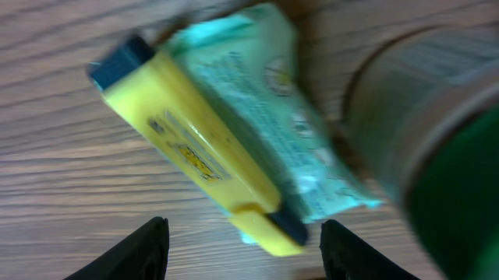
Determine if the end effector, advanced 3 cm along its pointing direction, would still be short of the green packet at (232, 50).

No.

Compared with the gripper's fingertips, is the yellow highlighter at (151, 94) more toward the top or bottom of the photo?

The yellow highlighter at (151, 94) is closer to the top edge than the gripper's fingertips.

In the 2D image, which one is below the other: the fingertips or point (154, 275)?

Point (154, 275) appears below the fingertips in the 2D image.

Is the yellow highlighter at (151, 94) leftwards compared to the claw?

Yes.

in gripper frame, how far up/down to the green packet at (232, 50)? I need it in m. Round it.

The gripper's vertical error to the green packet at (232, 50), expressed in its own frame, is 0.06 m up.

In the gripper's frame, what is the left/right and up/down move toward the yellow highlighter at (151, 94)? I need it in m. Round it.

Move 0.03 m to the left and 0.05 m up.

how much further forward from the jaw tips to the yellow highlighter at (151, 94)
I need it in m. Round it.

Something like 0.01 m.

